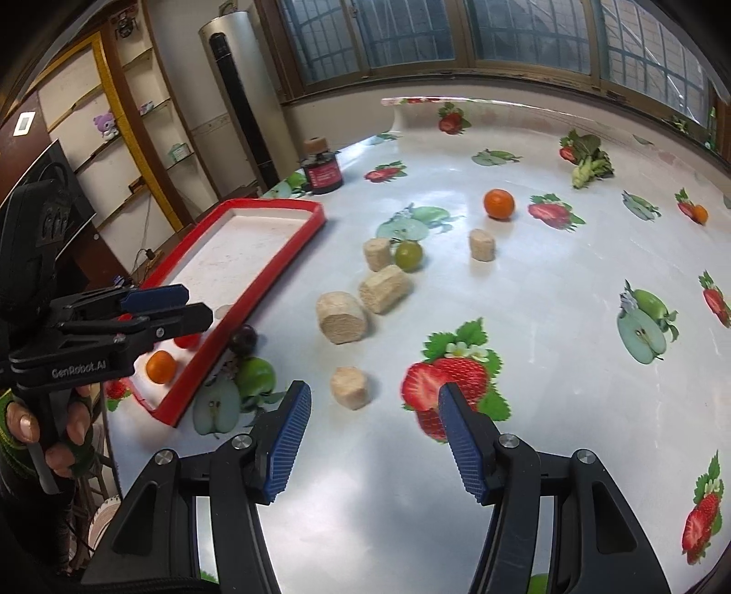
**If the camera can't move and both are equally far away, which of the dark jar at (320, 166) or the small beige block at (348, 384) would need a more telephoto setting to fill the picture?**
the small beige block

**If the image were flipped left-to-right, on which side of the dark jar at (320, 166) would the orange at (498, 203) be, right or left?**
left

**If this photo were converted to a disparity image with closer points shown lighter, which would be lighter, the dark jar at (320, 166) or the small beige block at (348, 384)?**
the small beige block

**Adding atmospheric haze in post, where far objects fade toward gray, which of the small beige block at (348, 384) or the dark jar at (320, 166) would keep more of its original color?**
the small beige block

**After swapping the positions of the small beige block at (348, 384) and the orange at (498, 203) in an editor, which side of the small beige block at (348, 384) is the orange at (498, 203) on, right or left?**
left

